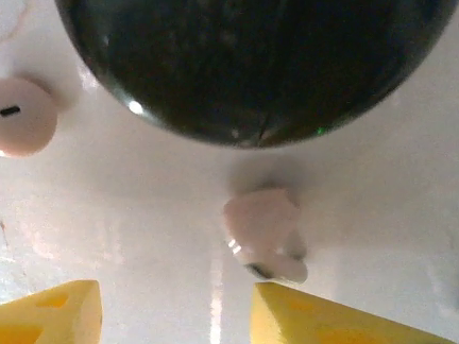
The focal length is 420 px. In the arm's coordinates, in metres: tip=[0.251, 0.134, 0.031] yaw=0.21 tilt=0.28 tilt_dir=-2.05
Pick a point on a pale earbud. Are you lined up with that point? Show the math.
Pale earbud: at (260, 219)
Going straight down, the gripper lands at: (187, 241)
Offset right in the picture ≈ 0.016 m
Offset up in the picture ≈ 0.020 m
Picture right, in the arm's axes = (cos(yaw), sin(yaw)) = (cos(0.21), sin(0.21)) = (0.978, 0.208)
Picture up, in the arm's axes = (-sin(yaw), cos(yaw)) = (-0.208, 0.978)
Move = offset right × picture right + offset up × picture up = 0.016 × (0.978, 0.208) + 0.020 × (-0.208, 0.978) = (0.011, 0.023) m
New position = tip + move = (0.251, 0.134) + (0.011, 0.023) = (0.262, 0.157) m
Length of the move = √(0.011² + 0.023²) = 0.025 m
Lined up (within 0.02 m)? 0.025 ≥ 0.02, so no
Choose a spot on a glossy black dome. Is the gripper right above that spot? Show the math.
Glossy black dome: at (247, 20)
Going straight down, the gripper lands at: (187, 241)
Offset right in the picture ≈ 0.008 m
Offset up in the picture ≈ 0.067 m
Picture right, in the arm's axes = (cos(yaw), sin(yaw)) = (cos(0.21), sin(0.21)) = (0.978, 0.208)
Picture up, in the arm's axes = (-sin(yaw), cos(yaw)) = (-0.208, 0.978)
Move = offset right × picture right + offset up × picture up = 0.008 × (0.978, 0.208) + 0.067 × (-0.208, 0.978) = (-0.006, 0.067) m
New position = tip + move = (0.251, 0.134) + (-0.006, 0.067) = (0.245, 0.201) m
Length of the move = √((-0.006)² + 0.067²) = 0.067 m
Lined up (within 0.02 m)? 0.067 ≥ 0.02, so no
